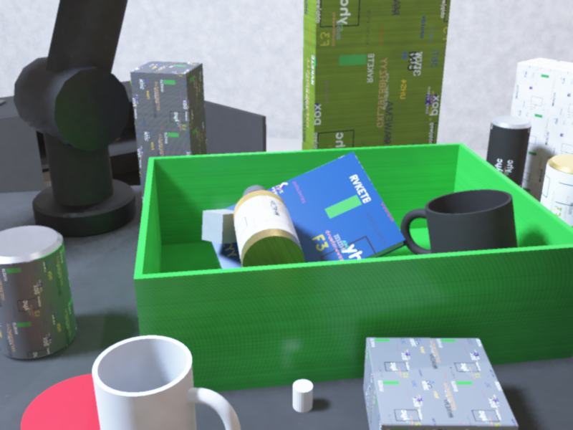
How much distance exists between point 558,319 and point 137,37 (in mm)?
3918

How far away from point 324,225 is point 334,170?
0.233ft

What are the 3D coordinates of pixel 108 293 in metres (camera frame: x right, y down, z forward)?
(-0.200, 0.088, 0.732)

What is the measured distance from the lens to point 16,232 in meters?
0.62

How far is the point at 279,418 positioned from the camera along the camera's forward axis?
547mm

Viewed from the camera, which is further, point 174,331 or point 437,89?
point 437,89

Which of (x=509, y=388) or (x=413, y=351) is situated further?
(x=509, y=388)

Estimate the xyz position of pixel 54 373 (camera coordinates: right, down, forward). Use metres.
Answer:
(-0.214, 0.146, 0.601)

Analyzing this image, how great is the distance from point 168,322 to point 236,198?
0.30 meters

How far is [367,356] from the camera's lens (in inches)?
21.61

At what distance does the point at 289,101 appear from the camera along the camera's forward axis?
4113 millimetres

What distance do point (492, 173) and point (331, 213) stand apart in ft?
0.66

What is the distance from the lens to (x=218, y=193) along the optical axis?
818 mm

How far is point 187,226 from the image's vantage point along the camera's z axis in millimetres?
829

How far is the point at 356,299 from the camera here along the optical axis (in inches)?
22.06

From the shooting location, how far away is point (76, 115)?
802 mm

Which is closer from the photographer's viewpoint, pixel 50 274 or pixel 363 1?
pixel 50 274
